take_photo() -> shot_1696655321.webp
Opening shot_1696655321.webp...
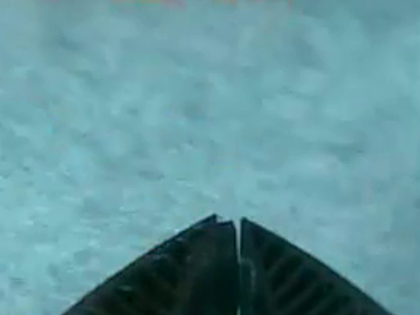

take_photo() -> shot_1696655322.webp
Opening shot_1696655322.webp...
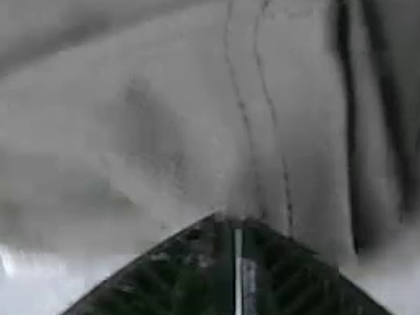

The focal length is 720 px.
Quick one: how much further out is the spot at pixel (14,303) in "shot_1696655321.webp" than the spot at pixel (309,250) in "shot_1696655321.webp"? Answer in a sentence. From the camera, the spot at pixel (14,303) in "shot_1696655321.webp" is more distant than the spot at pixel (309,250) in "shot_1696655321.webp" by 0.043m.
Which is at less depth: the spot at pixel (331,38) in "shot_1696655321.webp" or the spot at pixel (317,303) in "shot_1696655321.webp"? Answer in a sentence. Of the spot at pixel (331,38) in "shot_1696655321.webp" and the spot at pixel (317,303) in "shot_1696655321.webp", the lower depth value goes to the spot at pixel (317,303) in "shot_1696655321.webp".
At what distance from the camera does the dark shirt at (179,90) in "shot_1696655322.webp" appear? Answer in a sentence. The dark shirt at (179,90) in "shot_1696655322.webp" appears at a camera distance of 0.148m.
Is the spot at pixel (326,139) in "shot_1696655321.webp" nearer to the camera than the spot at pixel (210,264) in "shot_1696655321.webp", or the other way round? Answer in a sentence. In the comparison between the spot at pixel (210,264) in "shot_1696655321.webp" and the spot at pixel (326,139) in "shot_1696655321.webp", the closer to the camera is the spot at pixel (210,264) in "shot_1696655321.webp".
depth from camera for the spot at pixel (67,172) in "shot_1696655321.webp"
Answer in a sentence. Looking through the camera, the spot at pixel (67,172) in "shot_1696655321.webp" is about 0.211m away.
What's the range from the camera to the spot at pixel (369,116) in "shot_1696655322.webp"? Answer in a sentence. The estimated depth of the spot at pixel (369,116) in "shot_1696655322.webp" from the camera is 0.142m.
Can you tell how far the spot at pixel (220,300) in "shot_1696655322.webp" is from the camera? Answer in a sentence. The photo places the spot at pixel (220,300) in "shot_1696655322.webp" at a depth of 0.127m.
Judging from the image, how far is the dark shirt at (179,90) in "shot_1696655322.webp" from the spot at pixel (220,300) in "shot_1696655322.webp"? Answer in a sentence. distance from the dark shirt at (179,90) in "shot_1696655322.webp" to the spot at pixel (220,300) in "shot_1696655322.webp" is roughly 0.045m
